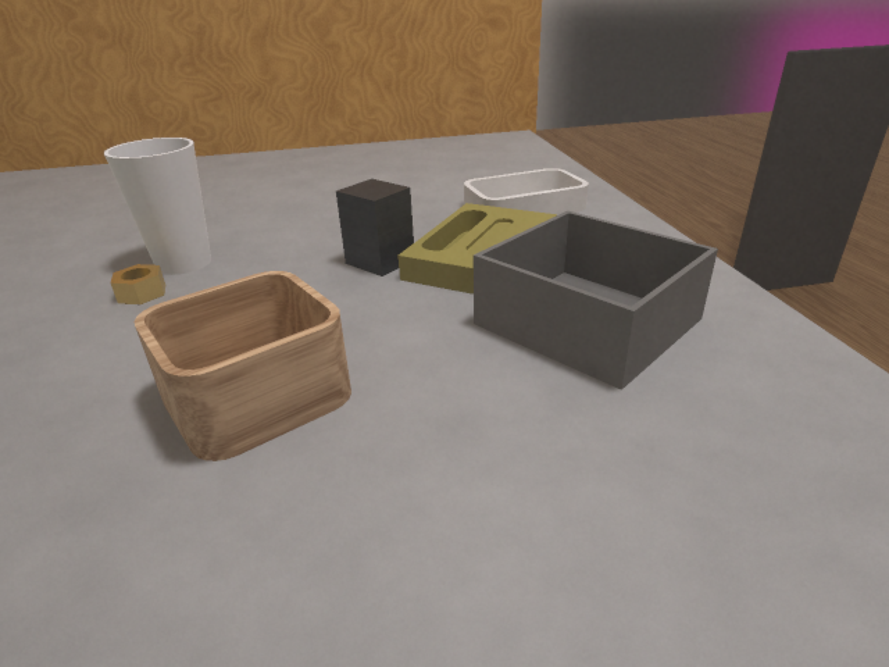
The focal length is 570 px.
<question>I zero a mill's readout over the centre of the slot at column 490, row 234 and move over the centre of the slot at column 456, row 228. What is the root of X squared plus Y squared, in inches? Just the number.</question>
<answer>1.5</answer>
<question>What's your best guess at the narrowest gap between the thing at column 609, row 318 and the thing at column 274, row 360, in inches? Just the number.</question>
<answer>4.6</answer>
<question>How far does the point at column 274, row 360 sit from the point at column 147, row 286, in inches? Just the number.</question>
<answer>9.7</answer>
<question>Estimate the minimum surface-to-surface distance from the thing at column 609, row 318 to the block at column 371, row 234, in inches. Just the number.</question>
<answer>4.8</answer>
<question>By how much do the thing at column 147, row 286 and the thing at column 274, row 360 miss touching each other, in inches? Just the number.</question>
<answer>5.5</answer>
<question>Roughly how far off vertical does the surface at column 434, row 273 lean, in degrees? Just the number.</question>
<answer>0</answer>
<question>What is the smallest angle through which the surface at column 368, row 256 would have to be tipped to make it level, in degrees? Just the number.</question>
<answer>90</answer>
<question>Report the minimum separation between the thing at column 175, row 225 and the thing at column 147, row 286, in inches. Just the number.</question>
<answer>0.8</answer>
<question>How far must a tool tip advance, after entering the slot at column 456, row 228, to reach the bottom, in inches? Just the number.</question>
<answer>0.9</answer>
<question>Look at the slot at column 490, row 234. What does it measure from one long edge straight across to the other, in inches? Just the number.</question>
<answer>0.8</answer>
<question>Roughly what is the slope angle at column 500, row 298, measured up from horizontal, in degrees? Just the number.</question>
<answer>90</answer>
